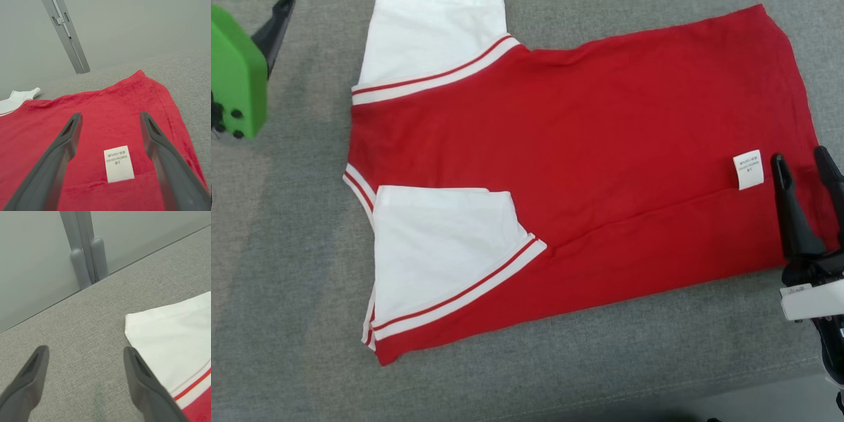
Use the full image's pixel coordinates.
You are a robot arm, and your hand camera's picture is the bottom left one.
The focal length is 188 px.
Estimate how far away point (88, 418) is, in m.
0.206
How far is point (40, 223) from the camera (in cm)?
43.5
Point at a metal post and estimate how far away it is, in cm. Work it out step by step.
Pixel: (84, 246)
Edges: (70, 248), (102, 241)
Apparent size = √((102 − 70)² + (248 − 241)²) = 33 px
Real size ≈ 9.8 cm
Depth = focal length × real size / apparent size = 188 × 9.8 / 33 = 55.8 cm
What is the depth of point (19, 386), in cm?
7.7
